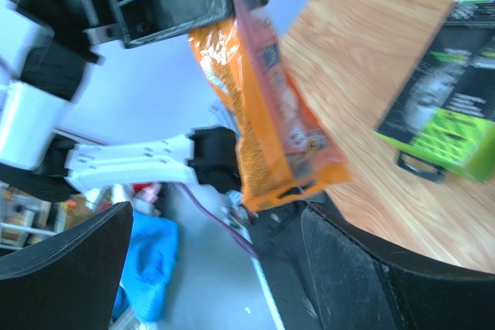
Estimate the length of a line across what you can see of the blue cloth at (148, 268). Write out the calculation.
Actual span ≈ 23.2 cm
Endpoints: (139, 319), (158, 217)
Span in the image = √((158 − 139)² + (319 − 217)²) = 104 px
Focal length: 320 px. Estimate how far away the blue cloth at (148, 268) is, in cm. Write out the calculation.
Distance from the camera = focal length × actual span ÷ span in the image = 320 × 23.2 ÷ 104 = 71.4 cm
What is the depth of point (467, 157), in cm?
26.6
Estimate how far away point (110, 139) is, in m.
0.79
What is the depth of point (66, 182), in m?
0.48
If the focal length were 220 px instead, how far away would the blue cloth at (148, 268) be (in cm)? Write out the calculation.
Distance from the camera = focal length × actual span ÷ span in the image = 220 × 23.2 ÷ 104 = 49.1 cm
